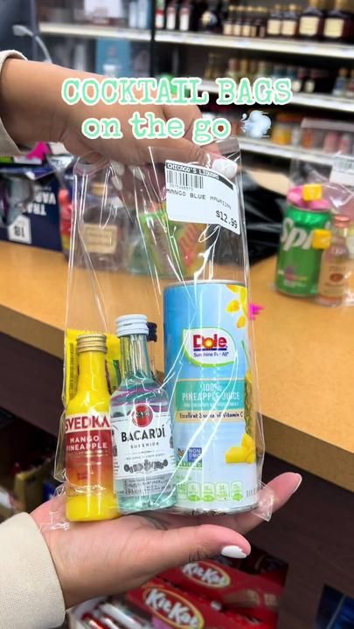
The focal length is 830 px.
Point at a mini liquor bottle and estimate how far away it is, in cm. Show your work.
Location: (140, 426)
Opposite edges: (131, 314), (147, 508)
Apparent size = sqrt((147 - 131)^2 + (508 - 314)^2) = 195 px
Actual size: about 11.4 cm
Distance from the camera = focal length * actual size / apparent size = 830 * 11.4 / 195 = 48.5 cm
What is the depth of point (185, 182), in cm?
52.6
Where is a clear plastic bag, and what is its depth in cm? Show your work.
Location: (197, 355)
Opposite edges: (153, 148), (161, 508)
Apparent size = sqrt((161 - 153)^2 + (508 - 148)^2) = 360 px
Actual size: about 22.1 cm
Distance from the camera = focal length * actual size / apparent size = 830 * 22.1 / 360 = 51.0 cm
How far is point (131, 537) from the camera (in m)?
0.502
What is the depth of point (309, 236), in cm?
72.7
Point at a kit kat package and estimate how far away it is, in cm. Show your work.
Location: (232, 587)
Opposite edges: (163, 572), (279, 599)
Apparent size = sqrt((279 - 163)^2 + (599 - 572)^2) = 119 px
Actual size: about 10.1 cm
Distance from the camera = focal length * actual size / apparent size = 830 * 10.1 / 119 = 70.4 cm
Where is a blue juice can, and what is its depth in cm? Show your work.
Location: (211, 396)
Opposite edges: (202, 282), (219, 511)
Apparent size = sqrt((219 - 202)^2 + (511 - 282)^2) = 230 px
Actual size: about 13.8 cm
Distance from the camera = focal length * actual size / apparent size = 830 * 13.8 / 230 = 49.8 cm
